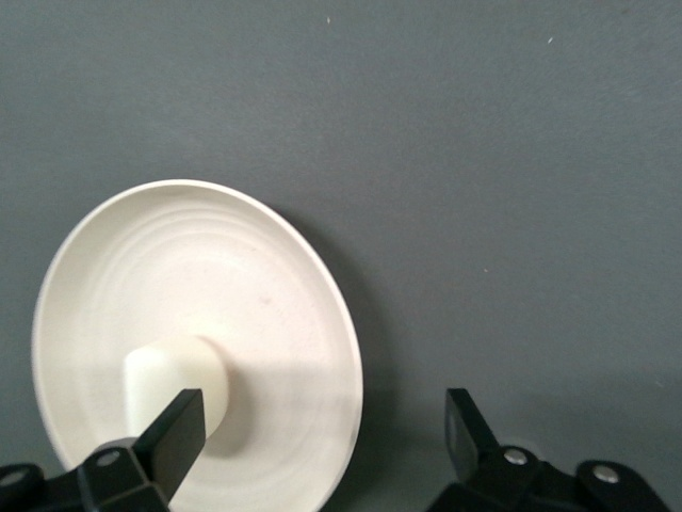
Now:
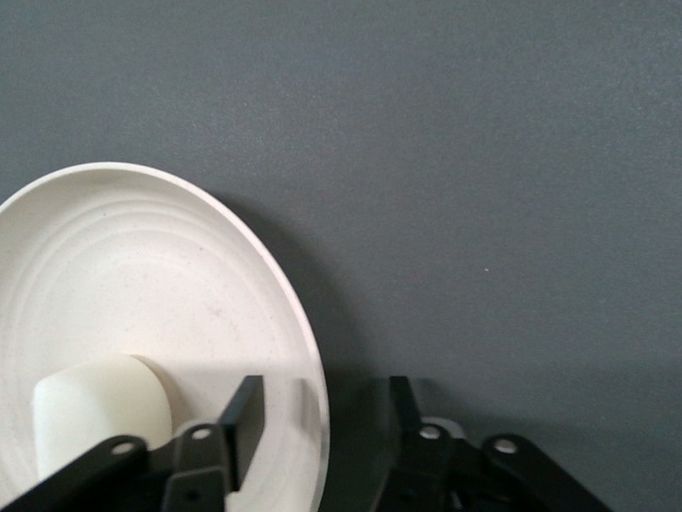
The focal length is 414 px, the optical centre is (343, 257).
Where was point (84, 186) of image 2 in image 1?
[159, 196]
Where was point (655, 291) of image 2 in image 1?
[615, 290]
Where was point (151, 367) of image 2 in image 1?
[212, 346]
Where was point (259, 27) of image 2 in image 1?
[304, 68]
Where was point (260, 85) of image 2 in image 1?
[304, 117]
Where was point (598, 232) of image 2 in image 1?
[573, 243]
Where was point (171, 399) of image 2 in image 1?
[226, 372]
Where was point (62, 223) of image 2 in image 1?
[136, 226]
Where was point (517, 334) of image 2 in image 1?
[509, 322]
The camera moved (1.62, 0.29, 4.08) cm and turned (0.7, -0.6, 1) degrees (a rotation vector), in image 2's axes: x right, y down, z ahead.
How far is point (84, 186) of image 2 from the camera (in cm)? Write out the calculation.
Same point in image 1: (159, 196)
Lens distortion: small
With the camera's turn undone = (159, 196) rotated by (-0.7, 0.6, -1) degrees = (163, 205)
Parallax in x = 163 − 84 = 79 px
Pixels from centre = 163 − 343 = -180 px
Depth = (focal length × move right − pixels from centre × move ahead) ÷ parallax = (414 × 1.62 − (-180) × 4.08) ÷ 79 = (670.68 − (-734.4)) ÷ 79 = 1405.08 ÷ 79 = 17.8 cm
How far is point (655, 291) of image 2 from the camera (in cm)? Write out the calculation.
Same point in image 1: (615, 290)
Lens distortion: small
With the camera's turn undone = (615, 290) rotated by (-0.7, 0.6, -1) degrees = (622, 291)
Parallax in x = 622 − 655 = -33 px
Pixels from centre = 622 − 343 = 279 px
Depth = (focal length × move right − pixels from centre × move ahead) ÷ parallax = (414 × 1.62 − 279 × 4.08) ÷ (-33) = (670.68 − 1138.32) ÷ (-33) = -467.64 ÷ (-33) = 14.2 cm
